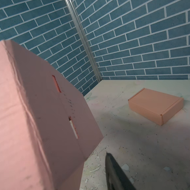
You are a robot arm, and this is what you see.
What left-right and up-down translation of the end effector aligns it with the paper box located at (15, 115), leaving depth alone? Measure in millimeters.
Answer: Left: 35 millimetres, up: 50 millimetres.
